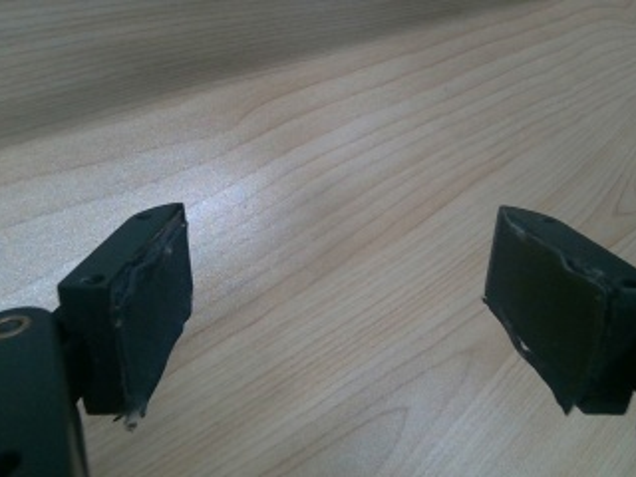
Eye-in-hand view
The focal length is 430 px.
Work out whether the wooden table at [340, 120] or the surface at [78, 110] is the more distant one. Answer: Looks like the wooden table at [340, 120].
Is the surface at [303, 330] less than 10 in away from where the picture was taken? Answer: yes
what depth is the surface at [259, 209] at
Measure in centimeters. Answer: Roughly 15.8 cm from the viewpoint.
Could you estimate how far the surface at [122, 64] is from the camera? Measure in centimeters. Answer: 15.7 cm, roughly.
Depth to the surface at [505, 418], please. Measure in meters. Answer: Estimated at 0.169 m.
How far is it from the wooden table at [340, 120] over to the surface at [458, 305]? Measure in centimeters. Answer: Straight line: 9.3 cm.
